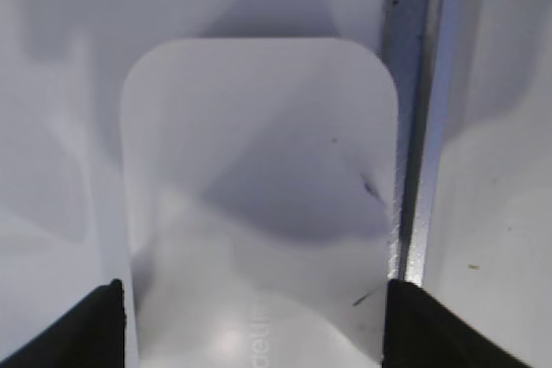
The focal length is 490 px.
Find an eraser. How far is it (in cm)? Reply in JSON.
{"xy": [259, 240], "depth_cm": 11.4}
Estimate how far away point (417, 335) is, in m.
0.101
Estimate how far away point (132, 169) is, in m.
0.111
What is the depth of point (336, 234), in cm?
11.4
